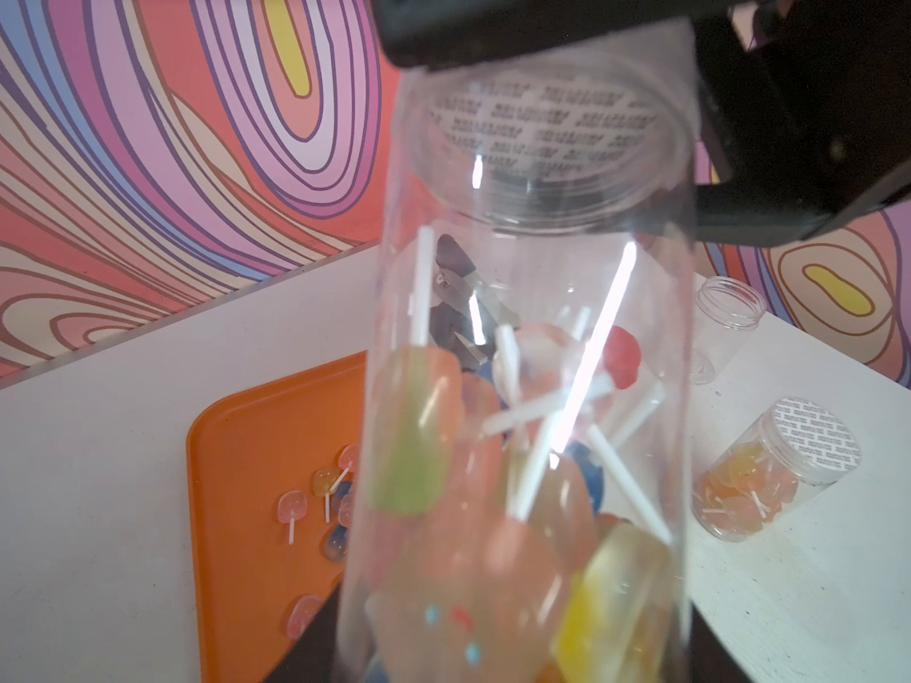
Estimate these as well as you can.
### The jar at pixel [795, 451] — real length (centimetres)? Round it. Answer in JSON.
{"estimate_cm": 13}

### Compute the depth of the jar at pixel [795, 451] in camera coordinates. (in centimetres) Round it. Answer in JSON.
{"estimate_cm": 25}

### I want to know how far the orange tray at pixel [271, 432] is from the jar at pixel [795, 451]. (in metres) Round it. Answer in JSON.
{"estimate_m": 0.40}

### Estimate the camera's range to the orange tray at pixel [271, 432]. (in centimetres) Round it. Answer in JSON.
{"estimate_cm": 34}

